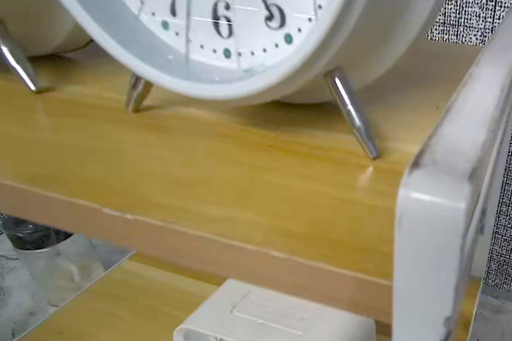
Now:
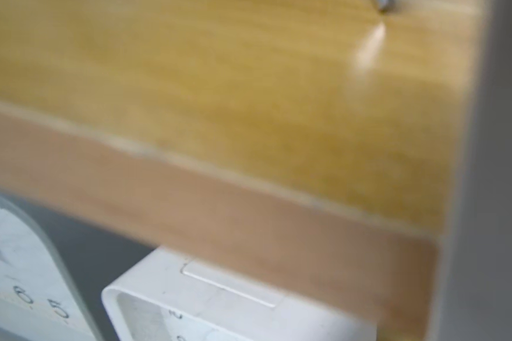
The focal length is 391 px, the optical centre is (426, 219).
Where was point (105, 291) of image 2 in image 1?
[176, 330]
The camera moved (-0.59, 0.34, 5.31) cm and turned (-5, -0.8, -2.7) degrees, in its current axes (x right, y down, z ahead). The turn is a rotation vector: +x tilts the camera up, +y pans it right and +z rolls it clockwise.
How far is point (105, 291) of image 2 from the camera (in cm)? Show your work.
Match in image 1: (176, 330)
Lens distortion: small, but non-square pixels can throw off triangulation
Depth by eye ≈ 12.9 cm
